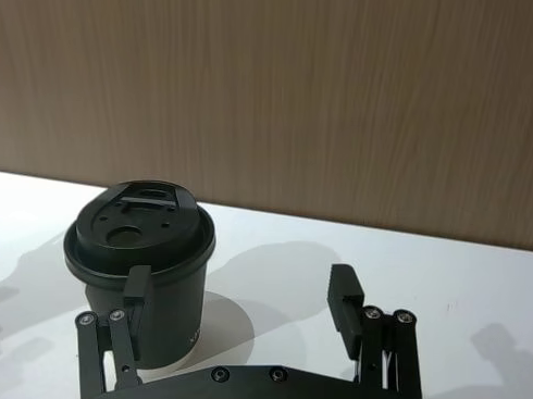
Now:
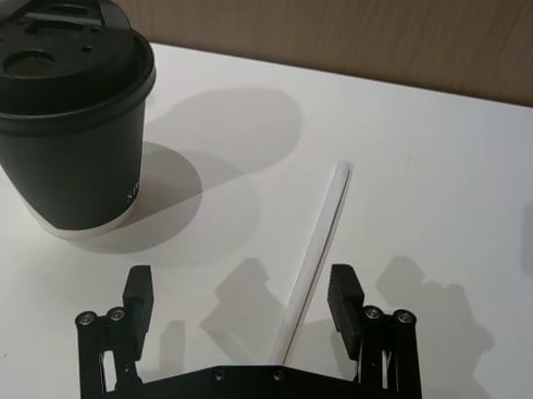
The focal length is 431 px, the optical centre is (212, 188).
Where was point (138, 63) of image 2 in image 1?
[203, 234]
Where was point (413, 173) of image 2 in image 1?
[453, 322]
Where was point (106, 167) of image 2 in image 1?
[174, 315]
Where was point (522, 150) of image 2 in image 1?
out of view
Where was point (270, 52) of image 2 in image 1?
[314, 211]
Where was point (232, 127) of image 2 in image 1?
[281, 278]
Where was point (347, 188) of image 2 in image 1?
hidden
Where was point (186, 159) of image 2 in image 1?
[240, 307]
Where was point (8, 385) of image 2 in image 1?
out of view
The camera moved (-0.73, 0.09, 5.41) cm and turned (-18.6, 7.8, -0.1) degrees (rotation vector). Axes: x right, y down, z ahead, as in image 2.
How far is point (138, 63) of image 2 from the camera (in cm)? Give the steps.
In image 1: (203, 234)
Lens distortion: small
With the camera's turn undone = (203, 234) rotated by (18.6, -7.8, 0.1) degrees = (143, 92)
Shift in y = 92 − 63 = 29 px
Pixels from centre = 92 − 188 = -96 px
Depth = (focal length × move down − pixels from centre × move ahead) ÷ shift = (431 × 0.09 − (-96) × 5.41) ÷ 29 = (38.79 − (-519.36)) ÷ 29 = 558.15 ÷ 29 = 19.2 cm
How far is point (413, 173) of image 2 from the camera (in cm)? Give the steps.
In image 1: (453, 322)
Lens distortion: small
With the camera's turn undone = (453, 322) rotated by (18.6, -7.8, 0.1) degrees = (372, 175)
Shift in x = 372 − 413 = -41 px
Pixels from centre = 372 − 212 = 160 px
Depth = (focal length × move right − pixels from centre × move ahead) ÷ shift = (431 × (-0.73) − 160 × 5.41) ÷ (-41) = (-314.63 − 865.6) ÷ (-41) = -1180.23 ÷ (-41) = 28.8 cm
